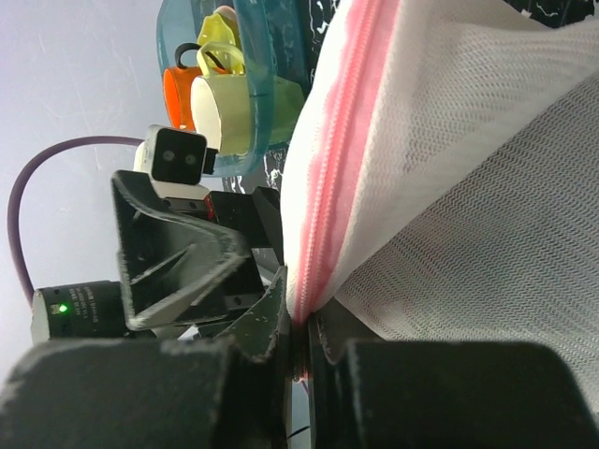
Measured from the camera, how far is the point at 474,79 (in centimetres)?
12.4

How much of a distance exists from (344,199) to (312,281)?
2.5cm

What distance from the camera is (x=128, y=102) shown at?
690mm

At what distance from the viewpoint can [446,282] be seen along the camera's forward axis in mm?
191

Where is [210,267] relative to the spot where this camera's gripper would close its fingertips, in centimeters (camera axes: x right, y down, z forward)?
(-4.2, -0.1, 2.4)

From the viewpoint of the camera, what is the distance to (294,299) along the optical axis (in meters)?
0.106

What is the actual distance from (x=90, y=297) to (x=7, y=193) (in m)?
0.526

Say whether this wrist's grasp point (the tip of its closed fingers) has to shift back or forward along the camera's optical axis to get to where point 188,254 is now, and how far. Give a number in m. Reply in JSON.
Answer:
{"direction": "forward", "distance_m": 0.037}

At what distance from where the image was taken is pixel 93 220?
0.696m

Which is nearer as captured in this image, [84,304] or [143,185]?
[143,185]

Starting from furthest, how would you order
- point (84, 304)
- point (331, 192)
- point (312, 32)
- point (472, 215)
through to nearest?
point (312, 32), point (84, 304), point (472, 215), point (331, 192)

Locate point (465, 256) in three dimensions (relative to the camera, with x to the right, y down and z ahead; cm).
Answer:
(8.4, 1.5, 18.9)

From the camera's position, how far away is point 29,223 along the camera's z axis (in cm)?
64.5

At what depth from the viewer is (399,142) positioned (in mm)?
111

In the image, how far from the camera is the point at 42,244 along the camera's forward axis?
0.662 meters

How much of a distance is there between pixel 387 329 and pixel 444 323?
0.030 meters

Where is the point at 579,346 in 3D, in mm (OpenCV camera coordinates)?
(134, 57, 176)

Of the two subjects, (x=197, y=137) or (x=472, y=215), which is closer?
(x=472, y=215)

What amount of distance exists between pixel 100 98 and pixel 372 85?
716mm

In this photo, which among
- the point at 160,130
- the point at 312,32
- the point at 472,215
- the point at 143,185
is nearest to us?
the point at 472,215

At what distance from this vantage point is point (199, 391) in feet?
0.114

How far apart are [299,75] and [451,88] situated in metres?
0.310

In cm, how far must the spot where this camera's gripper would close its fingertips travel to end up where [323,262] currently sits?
4.7

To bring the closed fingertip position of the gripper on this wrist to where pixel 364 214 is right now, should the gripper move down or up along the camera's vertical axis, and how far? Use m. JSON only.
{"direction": "up", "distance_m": 0.023}

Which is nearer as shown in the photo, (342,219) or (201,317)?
(342,219)

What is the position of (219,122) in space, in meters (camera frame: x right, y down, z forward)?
(-0.081, -0.102, 0.352)

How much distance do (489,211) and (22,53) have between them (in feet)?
2.460
